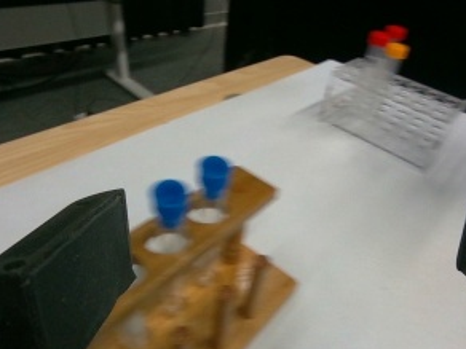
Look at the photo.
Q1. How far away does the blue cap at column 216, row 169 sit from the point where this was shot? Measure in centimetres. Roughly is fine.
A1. 17 centimetres

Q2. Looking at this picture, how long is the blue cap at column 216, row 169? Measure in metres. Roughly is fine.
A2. 0.02 metres

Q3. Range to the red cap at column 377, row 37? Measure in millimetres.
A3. 391 millimetres

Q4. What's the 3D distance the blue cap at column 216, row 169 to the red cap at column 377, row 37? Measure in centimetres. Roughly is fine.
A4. 31 centimetres

